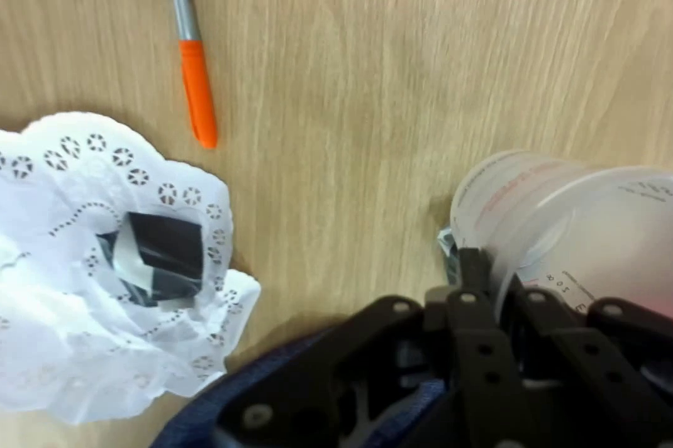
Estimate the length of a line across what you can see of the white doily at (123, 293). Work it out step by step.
True size ≈ 20.7 cm
Endpoints: (123, 125), (123, 416)
Size in pixels = 416 − 125 = 291 px
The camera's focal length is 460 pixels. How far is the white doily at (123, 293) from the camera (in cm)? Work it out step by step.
Distance from the camera = focal length × true size / size in pixels = 460 × 20.7 / 291 = 32.7 cm
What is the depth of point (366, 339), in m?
0.11
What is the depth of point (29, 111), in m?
0.29
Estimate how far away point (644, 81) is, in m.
0.30
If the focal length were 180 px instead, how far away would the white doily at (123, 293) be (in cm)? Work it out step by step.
Distance from the camera = focal length × true size / size in pixels = 180 × 20.7 / 291 = 12.8 cm
